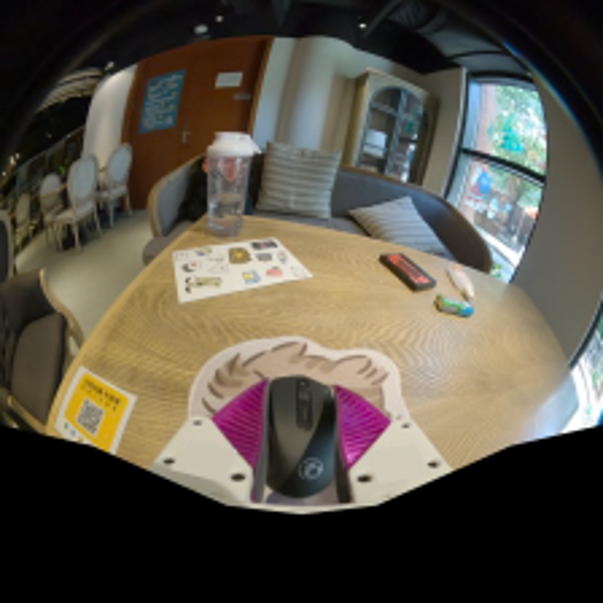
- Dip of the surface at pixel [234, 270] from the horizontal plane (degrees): 1
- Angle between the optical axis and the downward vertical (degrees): 52
